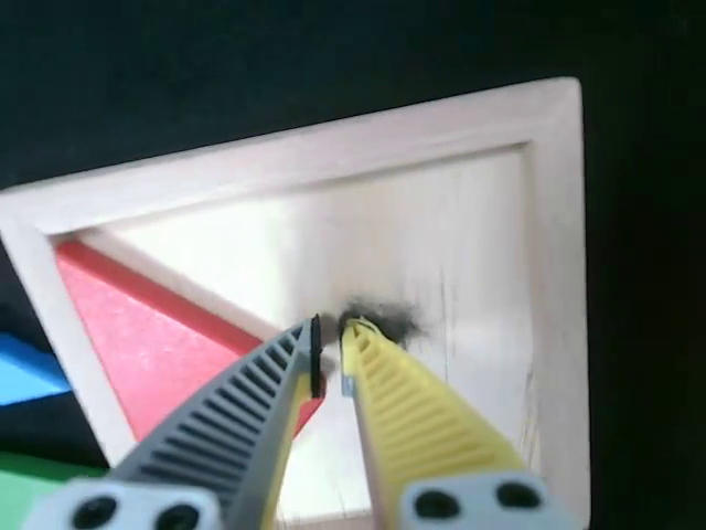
How distant is the point at (599, 460) from the point at (354, 98) (centimetres)? Round it.
Answer: Approx. 11 cm
Looking at this photo, what's the depth of the point at (612, 115) (centimetres)? Round it.
Answer: Approx. 10 cm
which one is more distant the point at (416, 112) or the point at (599, 460)
Answer: The point at (599, 460)
How far does the camera sit from the point at (462, 144) (centimetres)? Round it.
Answer: Approx. 10 cm
depth from camera for the point at (228, 204)
(in centimetres) Round it.
Answer: Approx. 11 cm
Measure the straight-line distance from the point at (416, 112) to the point at (228, 204). (in centimetres) Round it.
Answer: Approx. 4 cm
Give the 3D distance separating the point at (612, 115) and the point at (162, 201). (in centimetres) Round it.
Answer: Approx. 9 cm
